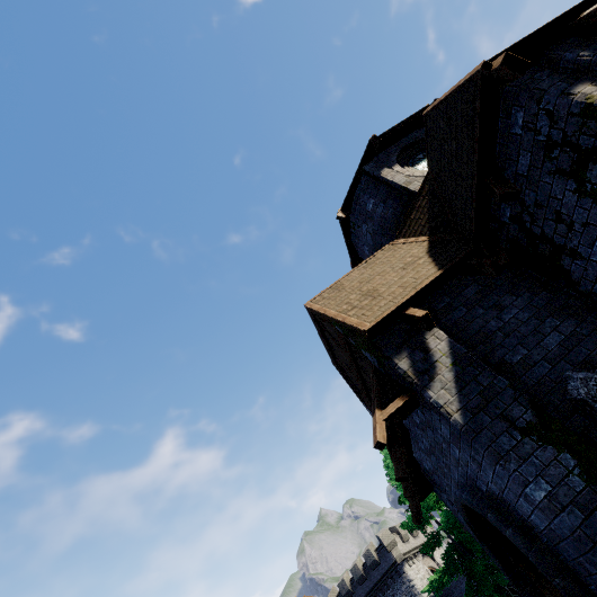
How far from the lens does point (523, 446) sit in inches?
172

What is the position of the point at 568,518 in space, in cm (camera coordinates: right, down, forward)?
(299, 242, 381)

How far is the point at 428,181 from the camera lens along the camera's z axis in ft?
29.8

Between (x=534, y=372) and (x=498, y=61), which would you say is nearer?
(x=498, y=61)

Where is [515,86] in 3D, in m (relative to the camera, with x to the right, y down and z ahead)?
(2.92, -2.83, 4.60)

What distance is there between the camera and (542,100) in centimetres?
433

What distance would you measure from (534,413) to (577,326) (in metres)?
1.78

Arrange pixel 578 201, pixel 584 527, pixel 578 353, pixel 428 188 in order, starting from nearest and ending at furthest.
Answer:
pixel 584 527 → pixel 578 201 → pixel 578 353 → pixel 428 188

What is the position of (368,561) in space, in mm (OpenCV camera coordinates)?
(8158, 29362, 40095)

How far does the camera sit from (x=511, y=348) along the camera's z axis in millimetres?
5411

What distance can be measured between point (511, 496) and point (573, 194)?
4130 mm

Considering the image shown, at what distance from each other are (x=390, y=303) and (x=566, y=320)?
2.72m

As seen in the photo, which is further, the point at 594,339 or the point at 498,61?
the point at 594,339

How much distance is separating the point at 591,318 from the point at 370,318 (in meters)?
3.41

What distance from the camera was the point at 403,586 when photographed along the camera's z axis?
37892 mm

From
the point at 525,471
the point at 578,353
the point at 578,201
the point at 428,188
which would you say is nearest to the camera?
the point at 525,471

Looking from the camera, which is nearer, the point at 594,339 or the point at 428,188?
the point at 594,339

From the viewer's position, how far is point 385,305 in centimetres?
632

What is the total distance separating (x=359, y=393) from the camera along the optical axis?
1091cm

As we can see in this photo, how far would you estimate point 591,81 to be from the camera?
4086mm

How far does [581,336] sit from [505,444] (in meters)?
2.21

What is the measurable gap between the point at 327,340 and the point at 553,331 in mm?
5787

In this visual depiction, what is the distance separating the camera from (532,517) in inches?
175
